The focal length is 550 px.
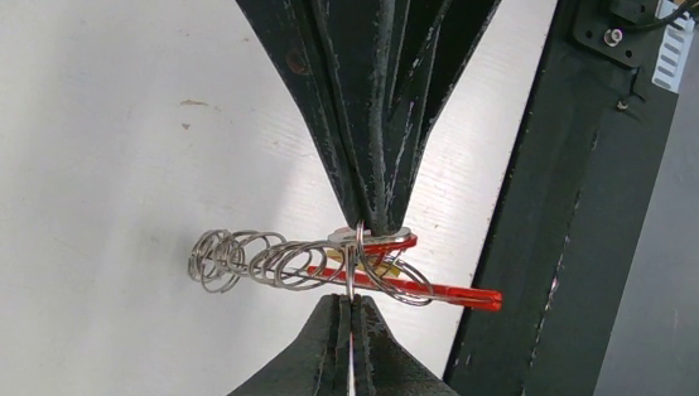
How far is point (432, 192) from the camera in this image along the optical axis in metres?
0.414

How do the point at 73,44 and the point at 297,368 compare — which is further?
the point at 73,44

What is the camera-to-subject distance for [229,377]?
372 millimetres

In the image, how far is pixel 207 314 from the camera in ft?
1.217

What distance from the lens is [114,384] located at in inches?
13.95

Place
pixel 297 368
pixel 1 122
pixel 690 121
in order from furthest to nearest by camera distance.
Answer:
pixel 690 121 > pixel 1 122 > pixel 297 368

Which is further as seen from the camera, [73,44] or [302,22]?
[73,44]

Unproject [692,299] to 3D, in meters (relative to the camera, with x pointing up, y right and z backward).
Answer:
(-0.089, 0.302, -0.469)

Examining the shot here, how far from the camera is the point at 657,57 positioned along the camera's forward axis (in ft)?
1.530

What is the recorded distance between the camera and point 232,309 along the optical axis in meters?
0.375

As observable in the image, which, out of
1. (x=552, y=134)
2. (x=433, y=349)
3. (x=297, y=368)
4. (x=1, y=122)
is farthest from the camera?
(x=552, y=134)

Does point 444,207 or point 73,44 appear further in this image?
point 444,207

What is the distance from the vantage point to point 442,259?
0.413 metres

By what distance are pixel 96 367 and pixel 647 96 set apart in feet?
1.554

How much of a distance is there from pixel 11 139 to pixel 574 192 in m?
0.407

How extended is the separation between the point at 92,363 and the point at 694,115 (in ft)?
1.701

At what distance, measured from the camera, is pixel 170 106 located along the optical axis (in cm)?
37.3

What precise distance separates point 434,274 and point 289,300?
111 millimetres

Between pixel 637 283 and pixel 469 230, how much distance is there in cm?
16.4

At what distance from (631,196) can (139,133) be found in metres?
0.387

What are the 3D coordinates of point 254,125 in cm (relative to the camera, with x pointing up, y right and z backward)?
(4.9, -6.6, -38.5)

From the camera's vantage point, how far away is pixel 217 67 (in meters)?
0.381

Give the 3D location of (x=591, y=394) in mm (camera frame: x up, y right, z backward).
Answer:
(-162, 200, -438)
